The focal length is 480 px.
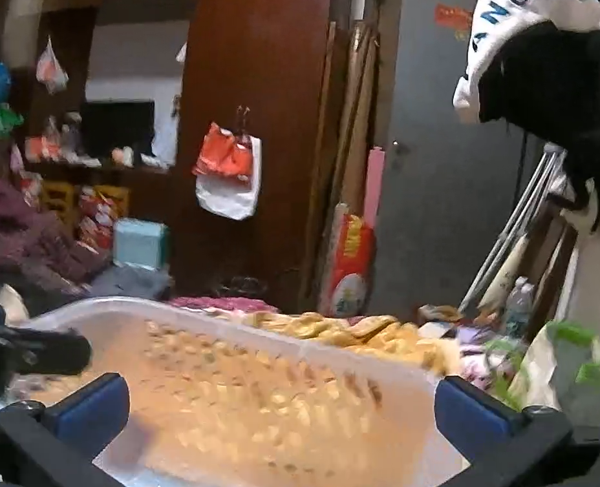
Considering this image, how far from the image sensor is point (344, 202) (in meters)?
2.642

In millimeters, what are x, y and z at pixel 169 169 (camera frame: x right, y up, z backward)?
(-732, 422, -2637)

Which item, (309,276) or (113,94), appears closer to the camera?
(309,276)

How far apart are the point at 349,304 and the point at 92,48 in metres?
2.529

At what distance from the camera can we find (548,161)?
1609mm

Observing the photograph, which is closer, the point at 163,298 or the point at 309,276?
the point at 163,298

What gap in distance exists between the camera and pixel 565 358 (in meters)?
0.690

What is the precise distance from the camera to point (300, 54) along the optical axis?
2308mm

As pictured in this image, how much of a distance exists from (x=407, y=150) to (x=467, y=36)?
742 mm

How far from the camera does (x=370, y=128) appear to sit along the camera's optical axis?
269.4cm

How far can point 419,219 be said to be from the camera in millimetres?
2626

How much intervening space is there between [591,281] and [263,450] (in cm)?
123.5

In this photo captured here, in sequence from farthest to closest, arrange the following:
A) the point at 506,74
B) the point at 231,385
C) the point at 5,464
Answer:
the point at 506,74 → the point at 231,385 → the point at 5,464

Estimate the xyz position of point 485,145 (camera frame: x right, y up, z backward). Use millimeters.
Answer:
(1024, 548, -2487)

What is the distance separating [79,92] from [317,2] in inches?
74.12

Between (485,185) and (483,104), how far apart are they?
1.502 meters

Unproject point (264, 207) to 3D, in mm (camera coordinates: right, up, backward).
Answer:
(-185, 186, -2487)

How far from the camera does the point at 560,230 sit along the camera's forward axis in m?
1.427

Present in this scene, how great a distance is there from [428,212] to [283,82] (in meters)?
1.050

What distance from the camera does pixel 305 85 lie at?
2.333 meters

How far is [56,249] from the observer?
4.758 ft

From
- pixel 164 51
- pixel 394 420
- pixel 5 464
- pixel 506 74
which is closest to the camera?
pixel 5 464
